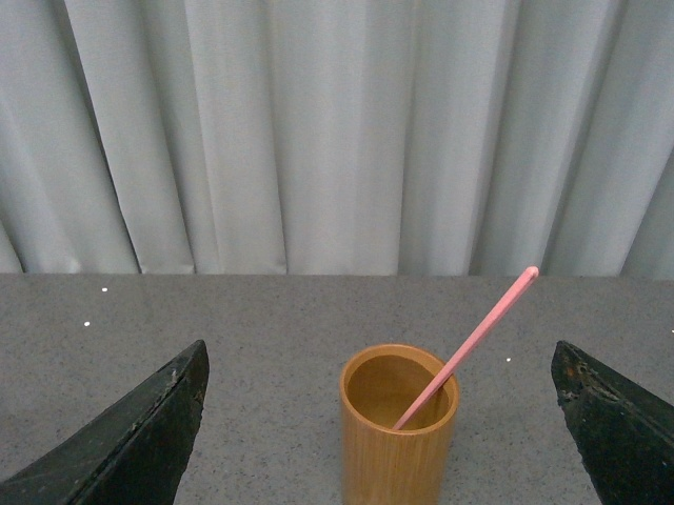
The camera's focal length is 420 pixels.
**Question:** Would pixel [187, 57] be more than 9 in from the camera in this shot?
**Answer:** Yep.

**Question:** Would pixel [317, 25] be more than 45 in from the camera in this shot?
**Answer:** Nope.

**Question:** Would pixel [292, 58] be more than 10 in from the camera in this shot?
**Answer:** Yep.

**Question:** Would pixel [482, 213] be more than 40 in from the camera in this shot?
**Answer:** Nope.

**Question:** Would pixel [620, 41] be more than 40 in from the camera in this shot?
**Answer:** Nope.

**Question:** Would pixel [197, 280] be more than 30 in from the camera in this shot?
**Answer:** Nope.

